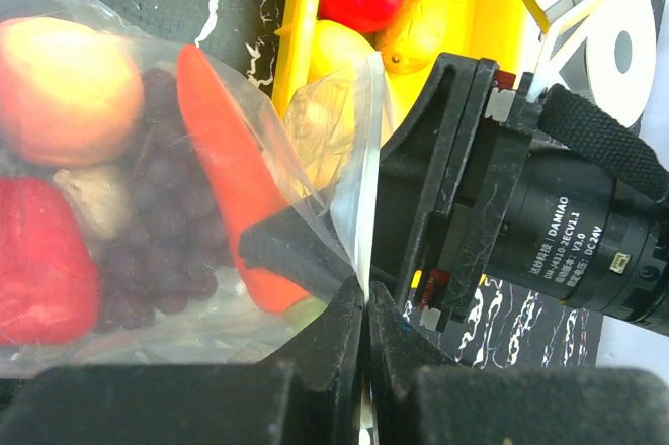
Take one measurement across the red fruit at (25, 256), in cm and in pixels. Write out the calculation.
Actual size ≈ 9.6 cm
Edge pixels: (25, 178), (25, 343)
Size in pixels = 343 − 178 = 165 px
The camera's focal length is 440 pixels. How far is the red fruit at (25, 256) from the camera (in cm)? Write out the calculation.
Distance from the camera = focal length × actual size ÷ size in pixels = 440 × 9.6 ÷ 165 = 25.6 cm
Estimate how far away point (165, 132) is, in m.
0.274
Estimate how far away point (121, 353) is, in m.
0.278
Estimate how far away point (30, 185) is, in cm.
25.6
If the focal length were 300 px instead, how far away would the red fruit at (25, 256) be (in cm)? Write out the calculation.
Distance from the camera = focal length × actual size ÷ size in pixels = 300 × 9.6 ÷ 165 = 17.5 cm
